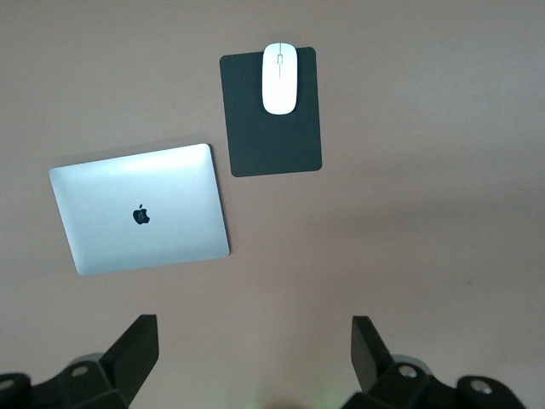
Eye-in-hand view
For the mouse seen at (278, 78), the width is 5.7 centimetres.
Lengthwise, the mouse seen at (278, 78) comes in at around 11.3 centimetres.
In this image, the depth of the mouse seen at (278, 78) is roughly 54.5 centimetres.
